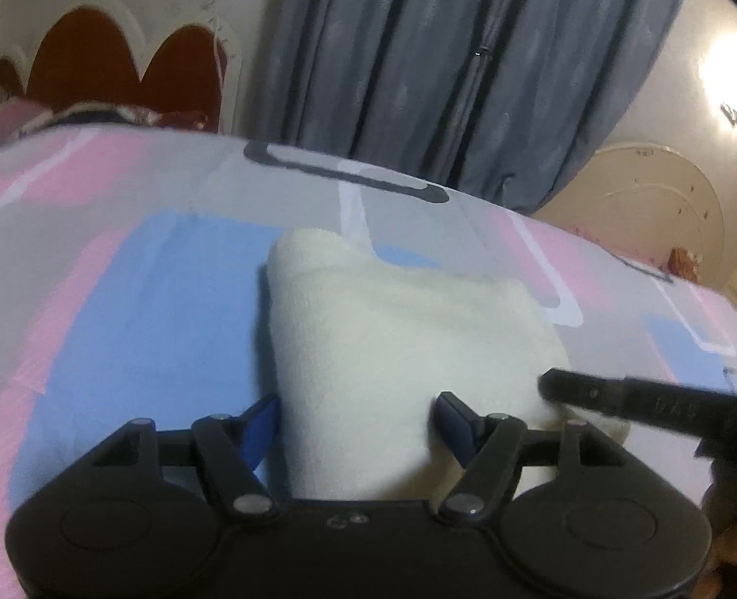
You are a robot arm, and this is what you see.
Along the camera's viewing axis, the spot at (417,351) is fifteen centimetres out.
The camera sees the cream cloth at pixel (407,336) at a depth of fifteen centimetres.
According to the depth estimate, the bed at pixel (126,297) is sixteen centimetres from the camera.
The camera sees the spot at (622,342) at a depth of twenty-nine centimetres.
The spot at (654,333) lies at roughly thirty-three centimetres from the camera.
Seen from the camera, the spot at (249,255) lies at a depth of twenty-one centimetres.
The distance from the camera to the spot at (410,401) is thirteen centimetres.
